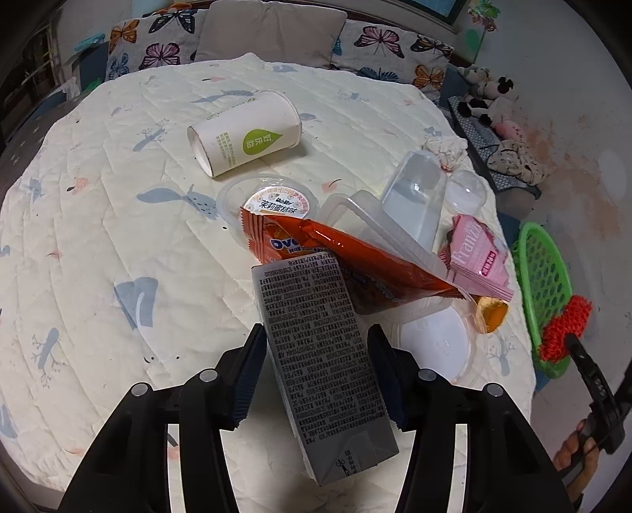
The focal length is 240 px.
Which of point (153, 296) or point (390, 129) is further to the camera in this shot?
point (390, 129)

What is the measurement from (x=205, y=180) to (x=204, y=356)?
0.151 metres

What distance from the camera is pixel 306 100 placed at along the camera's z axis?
0.290 metres

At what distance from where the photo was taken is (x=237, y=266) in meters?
0.172

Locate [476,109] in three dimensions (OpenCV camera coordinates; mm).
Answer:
(808, -795, 819)

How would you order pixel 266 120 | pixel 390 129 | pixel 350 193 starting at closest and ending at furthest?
1. pixel 266 120
2. pixel 350 193
3. pixel 390 129

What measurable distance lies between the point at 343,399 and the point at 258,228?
0.087 meters

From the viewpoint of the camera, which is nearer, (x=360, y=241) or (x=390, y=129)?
(x=360, y=241)

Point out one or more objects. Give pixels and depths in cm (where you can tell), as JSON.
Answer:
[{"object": "tipped paper cup", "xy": [245, 133], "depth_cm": 16.6}, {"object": "pink wafer packet", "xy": [478, 260], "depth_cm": 16.4}, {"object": "grey milk carton", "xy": [320, 355], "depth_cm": 9.9}, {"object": "quilted table", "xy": [118, 236], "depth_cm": 15.9}, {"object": "orange snack wrapper", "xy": [348, 260], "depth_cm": 11.4}, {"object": "jelly cup", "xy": [276, 205]}]

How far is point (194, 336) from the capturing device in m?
0.145

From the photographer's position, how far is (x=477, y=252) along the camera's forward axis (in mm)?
166

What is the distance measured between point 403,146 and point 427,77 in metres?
0.951

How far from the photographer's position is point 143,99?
0.241 meters

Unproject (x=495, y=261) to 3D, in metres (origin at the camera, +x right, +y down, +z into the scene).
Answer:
(0.147, -0.006, 0.158)

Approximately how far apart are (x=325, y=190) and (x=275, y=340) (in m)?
0.160

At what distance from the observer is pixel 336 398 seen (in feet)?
0.298

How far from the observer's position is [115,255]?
15.2 centimetres

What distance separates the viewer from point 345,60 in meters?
0.731
